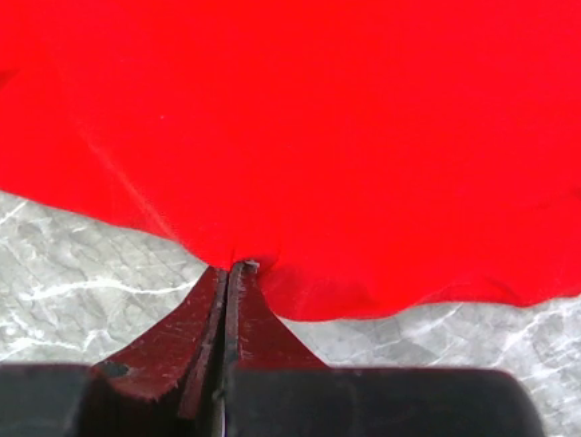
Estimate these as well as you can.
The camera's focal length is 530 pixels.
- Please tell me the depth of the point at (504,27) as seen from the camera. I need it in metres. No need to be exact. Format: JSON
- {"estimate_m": 0.22}
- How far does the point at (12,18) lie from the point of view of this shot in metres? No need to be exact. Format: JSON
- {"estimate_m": 0.20}
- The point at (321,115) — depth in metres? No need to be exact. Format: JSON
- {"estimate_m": 0.22}
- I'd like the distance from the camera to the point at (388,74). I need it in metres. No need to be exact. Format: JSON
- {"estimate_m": 0.22}
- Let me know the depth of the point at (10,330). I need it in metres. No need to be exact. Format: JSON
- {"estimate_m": 0.24}
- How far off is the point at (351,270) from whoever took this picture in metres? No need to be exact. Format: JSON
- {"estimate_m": 0.23}
